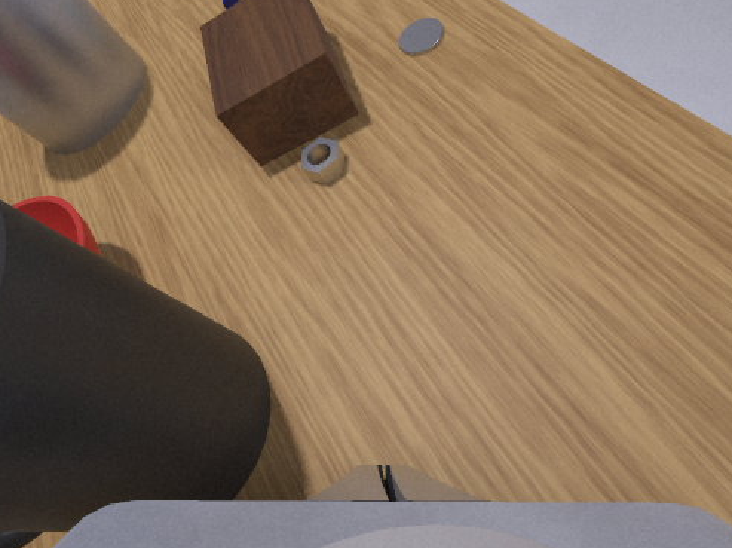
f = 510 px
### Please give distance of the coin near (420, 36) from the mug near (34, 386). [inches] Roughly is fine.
8 inches

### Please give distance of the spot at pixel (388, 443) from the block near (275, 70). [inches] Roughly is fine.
6 inches

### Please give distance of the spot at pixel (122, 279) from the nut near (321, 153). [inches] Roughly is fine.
4 inches

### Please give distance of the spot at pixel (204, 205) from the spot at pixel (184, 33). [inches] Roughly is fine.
5 inches

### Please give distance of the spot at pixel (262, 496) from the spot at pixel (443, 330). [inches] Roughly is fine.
3 inches

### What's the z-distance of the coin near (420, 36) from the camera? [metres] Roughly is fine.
0.23 metres

